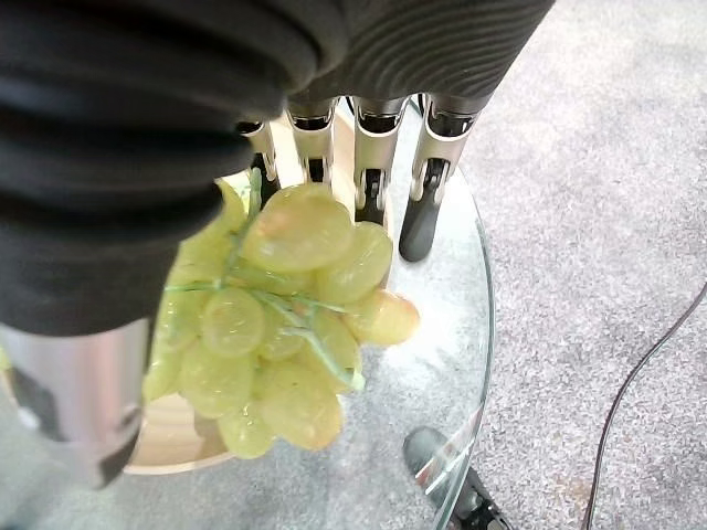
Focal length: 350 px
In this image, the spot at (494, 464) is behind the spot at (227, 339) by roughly 0.452 m.
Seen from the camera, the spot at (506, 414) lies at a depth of 0.564 m.
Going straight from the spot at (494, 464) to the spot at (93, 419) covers 0.616 m.
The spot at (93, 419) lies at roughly 0.078 m from the camera.
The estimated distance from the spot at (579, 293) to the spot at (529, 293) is 0.081 m.
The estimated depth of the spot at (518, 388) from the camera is 0.570 m.
